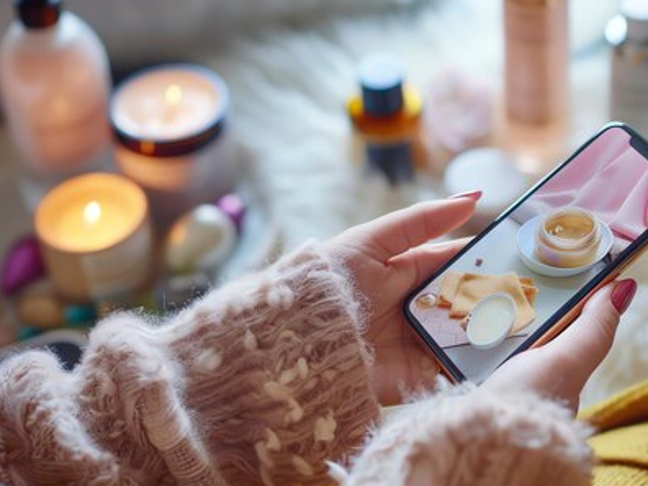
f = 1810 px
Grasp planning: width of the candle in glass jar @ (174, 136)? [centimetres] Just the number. 7.3
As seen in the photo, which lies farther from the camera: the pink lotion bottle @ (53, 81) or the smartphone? pink lotion bottle
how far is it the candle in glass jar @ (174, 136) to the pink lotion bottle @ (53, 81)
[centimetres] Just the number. 8.5
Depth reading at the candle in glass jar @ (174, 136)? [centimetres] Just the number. 119.2
